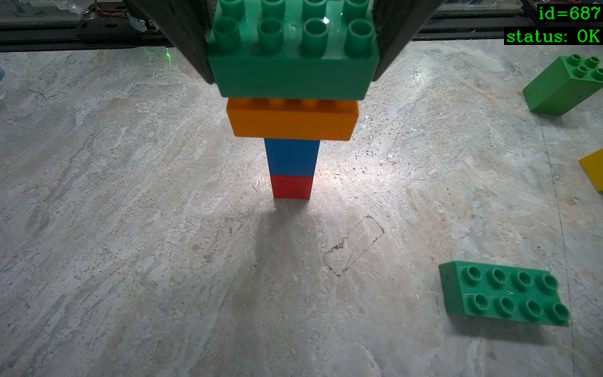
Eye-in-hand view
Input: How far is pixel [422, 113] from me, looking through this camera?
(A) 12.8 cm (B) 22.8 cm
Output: B
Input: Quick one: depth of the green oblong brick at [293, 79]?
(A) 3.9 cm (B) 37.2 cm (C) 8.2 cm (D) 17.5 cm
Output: C
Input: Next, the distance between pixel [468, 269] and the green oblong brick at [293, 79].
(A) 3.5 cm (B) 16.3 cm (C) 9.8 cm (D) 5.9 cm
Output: B
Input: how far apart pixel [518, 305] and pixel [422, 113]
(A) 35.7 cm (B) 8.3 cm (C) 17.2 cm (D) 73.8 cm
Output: C
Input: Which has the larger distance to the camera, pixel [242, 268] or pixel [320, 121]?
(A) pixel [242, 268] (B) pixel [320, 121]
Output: A
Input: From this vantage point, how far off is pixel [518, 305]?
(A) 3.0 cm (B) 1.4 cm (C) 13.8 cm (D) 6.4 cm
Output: C
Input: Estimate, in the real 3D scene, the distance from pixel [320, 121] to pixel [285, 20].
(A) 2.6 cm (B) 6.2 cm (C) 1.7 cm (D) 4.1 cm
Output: D
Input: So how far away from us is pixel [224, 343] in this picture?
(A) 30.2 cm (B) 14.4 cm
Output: B
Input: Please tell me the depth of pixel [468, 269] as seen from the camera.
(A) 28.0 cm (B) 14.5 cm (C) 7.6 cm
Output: B
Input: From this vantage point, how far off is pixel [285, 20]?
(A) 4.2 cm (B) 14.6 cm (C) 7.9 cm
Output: C
